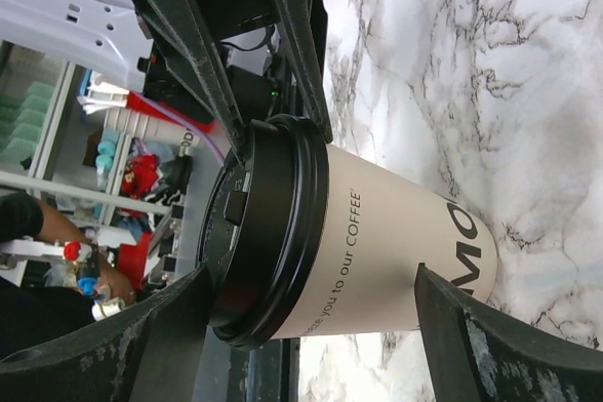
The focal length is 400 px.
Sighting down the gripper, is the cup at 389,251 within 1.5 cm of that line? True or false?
false
